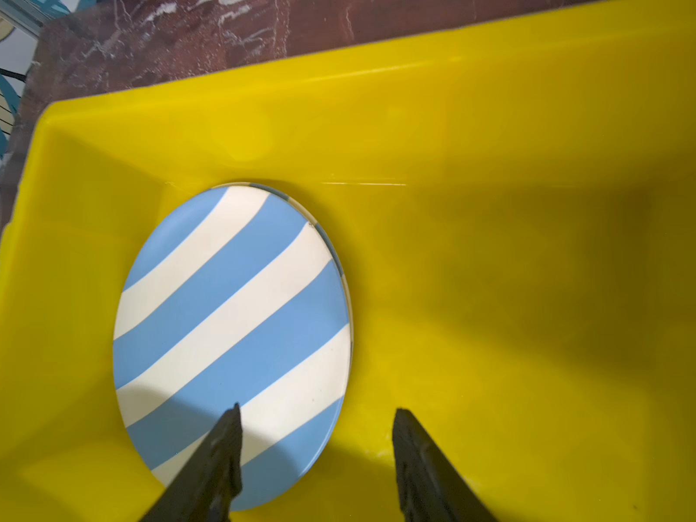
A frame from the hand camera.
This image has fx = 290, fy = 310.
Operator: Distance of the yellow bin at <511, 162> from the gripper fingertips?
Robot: 0.14 m
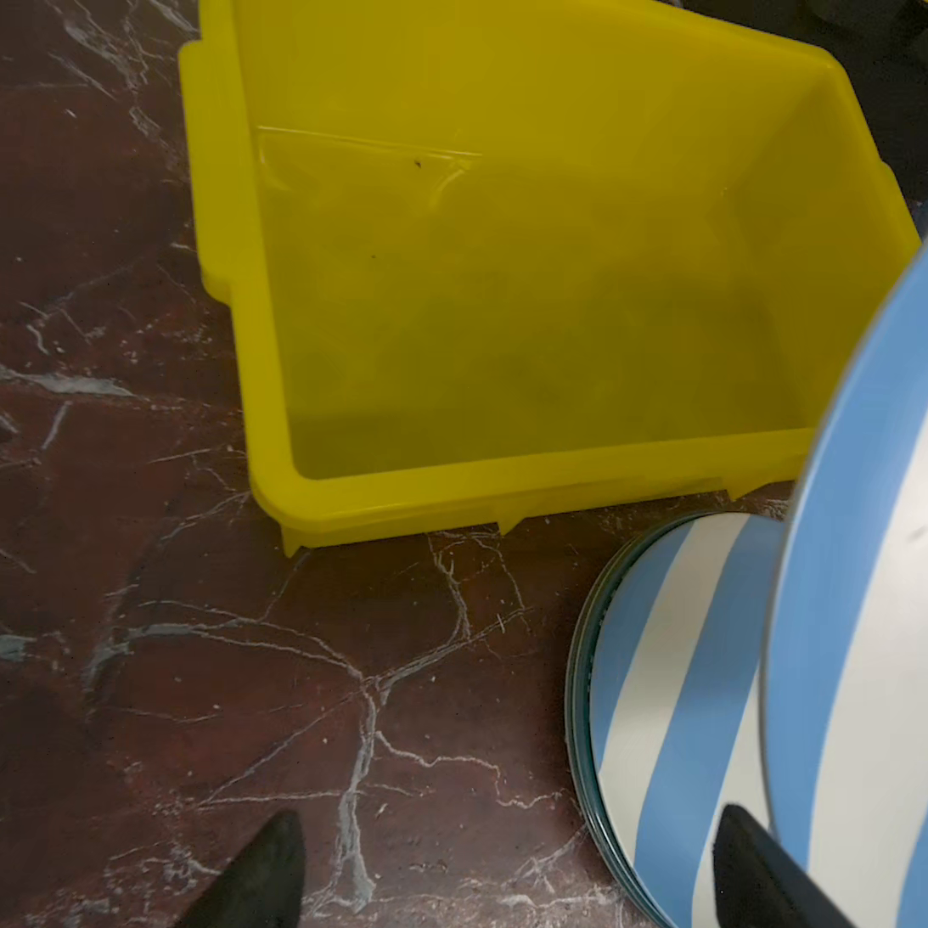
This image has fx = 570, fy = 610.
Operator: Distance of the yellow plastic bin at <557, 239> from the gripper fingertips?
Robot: 0.34 m
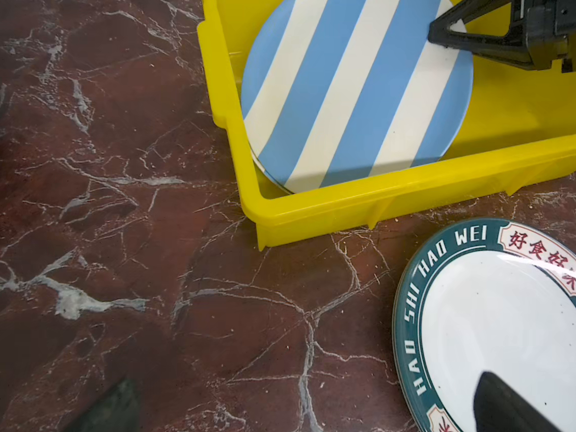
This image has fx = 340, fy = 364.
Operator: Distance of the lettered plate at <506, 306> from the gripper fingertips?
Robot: 0.27 m
